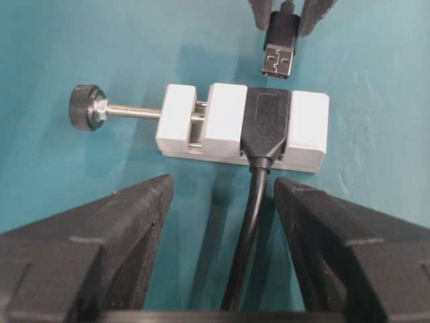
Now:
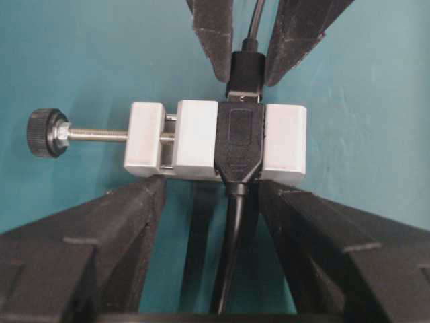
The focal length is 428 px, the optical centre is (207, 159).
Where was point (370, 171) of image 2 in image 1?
[393, 139]
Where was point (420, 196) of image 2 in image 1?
out of view
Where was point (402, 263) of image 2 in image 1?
on the gripper
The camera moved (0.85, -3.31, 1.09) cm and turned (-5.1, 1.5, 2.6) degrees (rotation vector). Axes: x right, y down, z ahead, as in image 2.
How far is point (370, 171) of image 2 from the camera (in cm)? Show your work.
Match in image 1: (393, 139)
Lens distortion: small
With the camera's turn undone = (393, 139) rotated by (5.1, -1.5, -2.6) degrees = (379, 93)
Disparity in y = 93 - 171 = -78 px
Pixels from centre = 93 - 159 = -66 px
Depth = (focal length · move down - pixels from centre · move ahead) / disparity = (428 · (-3.31) - (-66) · 1.09) / (-78) = (-1416.68 - (-71.94)) / (-78) = -1344.74 / (-78) = 17.2 cm
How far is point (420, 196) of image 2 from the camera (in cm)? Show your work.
Match in image 1: out of view, so can't triangulate
Estimated depth ≈ 16.8 cm
